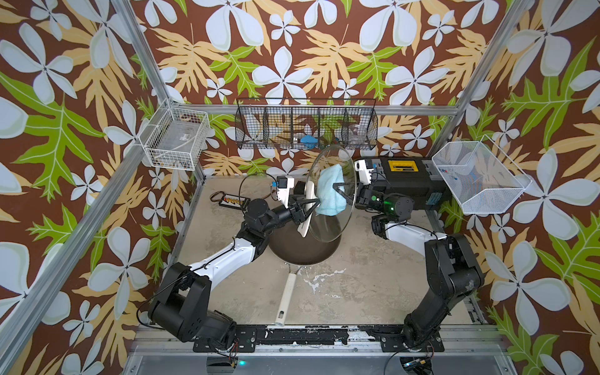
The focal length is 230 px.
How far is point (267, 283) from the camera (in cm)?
87.9
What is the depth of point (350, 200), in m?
0.693
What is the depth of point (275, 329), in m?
0.780
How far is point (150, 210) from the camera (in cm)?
84.0
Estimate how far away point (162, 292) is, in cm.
44.7
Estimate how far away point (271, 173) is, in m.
1.252
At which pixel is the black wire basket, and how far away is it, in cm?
(293, 123), 98.6 cm
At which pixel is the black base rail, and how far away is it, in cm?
(242, 338), 75.3 cm
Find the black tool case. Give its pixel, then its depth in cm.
(420, 177), 99.9 cm
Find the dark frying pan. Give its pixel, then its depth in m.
(297, 250), 0.907 m
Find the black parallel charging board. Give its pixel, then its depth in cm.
(228, 201), 110.8 cm
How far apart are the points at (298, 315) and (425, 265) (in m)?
0.483
